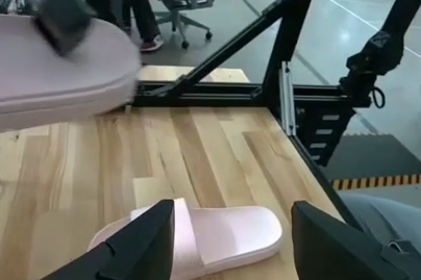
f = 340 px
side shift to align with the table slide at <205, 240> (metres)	left: 0.013
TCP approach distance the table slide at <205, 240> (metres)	0.262
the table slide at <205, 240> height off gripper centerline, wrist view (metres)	down: 0.182
